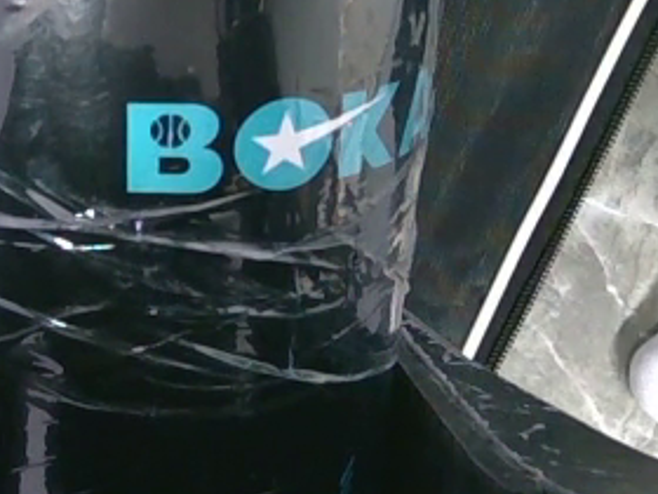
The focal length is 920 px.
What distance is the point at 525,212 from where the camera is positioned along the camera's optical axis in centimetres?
24.3

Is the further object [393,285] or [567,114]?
[567,114]

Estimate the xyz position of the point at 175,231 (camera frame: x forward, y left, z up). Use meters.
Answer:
(0.078, 0.013, 0.001)

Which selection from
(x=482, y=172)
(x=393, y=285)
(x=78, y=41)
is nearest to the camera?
(x=78, y=41)

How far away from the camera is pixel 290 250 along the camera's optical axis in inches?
3.27

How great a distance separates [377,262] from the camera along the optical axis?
9.3 centimetres

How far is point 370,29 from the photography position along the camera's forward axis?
81 millimetres

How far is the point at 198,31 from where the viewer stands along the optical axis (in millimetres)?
72

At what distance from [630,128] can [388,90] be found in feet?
0.703

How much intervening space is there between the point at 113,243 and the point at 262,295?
14mm

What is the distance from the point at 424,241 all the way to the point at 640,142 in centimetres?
8.2

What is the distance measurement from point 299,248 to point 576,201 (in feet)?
0.610

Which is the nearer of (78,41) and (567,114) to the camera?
(78,41)

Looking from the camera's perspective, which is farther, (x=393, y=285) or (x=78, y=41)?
(x=393, y=285)

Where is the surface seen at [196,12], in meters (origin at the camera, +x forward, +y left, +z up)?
(0.071, 0.011, 0.019)

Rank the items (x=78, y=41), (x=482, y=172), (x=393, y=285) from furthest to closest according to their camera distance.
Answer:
1. (x=482, y=172)
2. (x=393, y=285)
3. (x=78, y=41)

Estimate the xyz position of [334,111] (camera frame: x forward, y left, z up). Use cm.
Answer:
(8.1, 0.0, 1.2)

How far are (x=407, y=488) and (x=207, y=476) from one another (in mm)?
30

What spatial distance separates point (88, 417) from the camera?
0.083 m

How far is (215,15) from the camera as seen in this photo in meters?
0.072

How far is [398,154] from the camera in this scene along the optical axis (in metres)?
0.091

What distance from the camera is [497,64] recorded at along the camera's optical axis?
9.55 inches
